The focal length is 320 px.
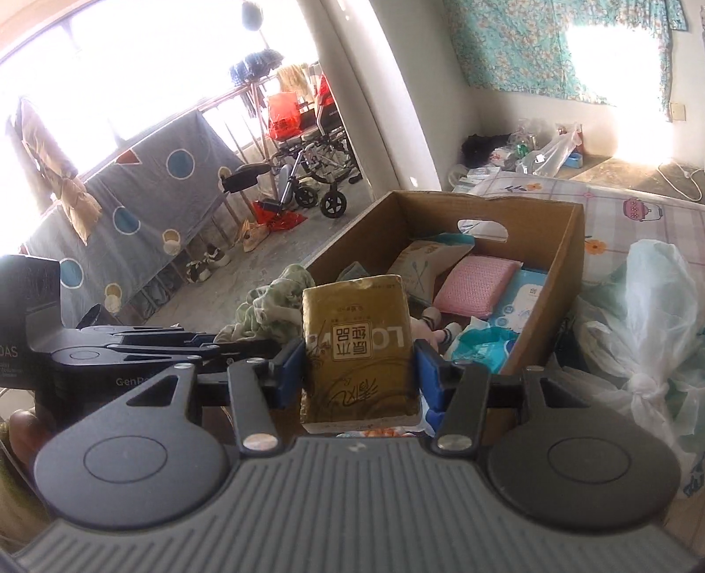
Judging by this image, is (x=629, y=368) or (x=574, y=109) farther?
(x=574, y=109)

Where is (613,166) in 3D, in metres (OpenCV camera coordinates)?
(1.369, -0.609, 1.244)

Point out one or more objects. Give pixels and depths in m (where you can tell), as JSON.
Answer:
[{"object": "gold tissue pack", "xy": [359, 347], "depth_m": 0.119}, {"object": "patterned mattress", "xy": [625, 211], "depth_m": 0.400}, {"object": "wheelchair", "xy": [308, 162], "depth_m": 1.793}, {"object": "box", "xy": [560, 282], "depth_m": 0.257}, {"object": "tied plastic bag", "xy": [648, 317]}, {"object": "pink sponge", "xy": [476, 282], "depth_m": 0.397}]

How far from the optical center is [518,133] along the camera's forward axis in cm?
153.7

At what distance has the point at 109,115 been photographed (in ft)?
5.433

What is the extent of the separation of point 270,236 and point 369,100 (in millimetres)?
1117

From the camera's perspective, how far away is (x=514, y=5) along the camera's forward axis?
105.1 cm

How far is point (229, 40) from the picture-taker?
2.009 metres

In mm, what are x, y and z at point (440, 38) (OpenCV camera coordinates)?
(490, -1374, 1408)

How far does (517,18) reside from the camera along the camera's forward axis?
3.605 feet

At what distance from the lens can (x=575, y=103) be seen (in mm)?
1265

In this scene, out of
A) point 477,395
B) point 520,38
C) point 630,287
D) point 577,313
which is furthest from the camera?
point 520,38

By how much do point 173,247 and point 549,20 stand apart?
2693mm

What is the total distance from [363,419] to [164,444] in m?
0.073

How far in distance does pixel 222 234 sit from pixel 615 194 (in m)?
2.365

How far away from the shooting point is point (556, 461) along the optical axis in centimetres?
4.7

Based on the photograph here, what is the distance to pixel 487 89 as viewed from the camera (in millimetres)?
1559

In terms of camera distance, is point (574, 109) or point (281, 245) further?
point (281, 245)
